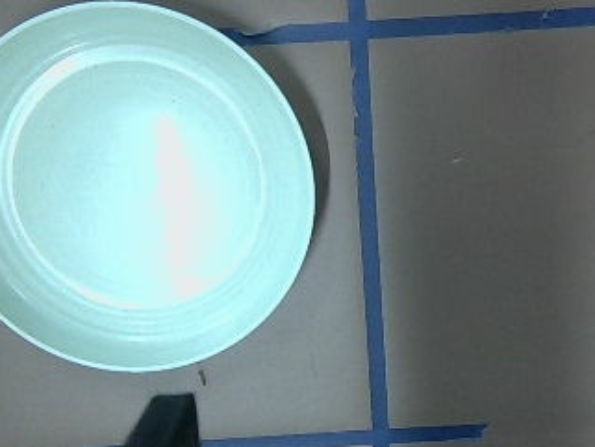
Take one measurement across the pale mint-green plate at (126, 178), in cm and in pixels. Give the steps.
True span ~ 19.9 cm
Edges: (124, 2), (124, 370)
Span in the image = 370 - 2 = 368 px
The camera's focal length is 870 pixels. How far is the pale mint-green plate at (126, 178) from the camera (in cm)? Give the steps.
Distance = focal length * true span / span in the image = 870 * 19.9 / 368 = 47.0 cm
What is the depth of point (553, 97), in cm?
47.0
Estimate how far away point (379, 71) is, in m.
0.466
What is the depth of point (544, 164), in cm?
47.9
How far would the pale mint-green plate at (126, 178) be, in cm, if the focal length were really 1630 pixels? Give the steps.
Distance = focal length * true span / span in the image = 1630 * 19.9 / 368 = 88.1 cm
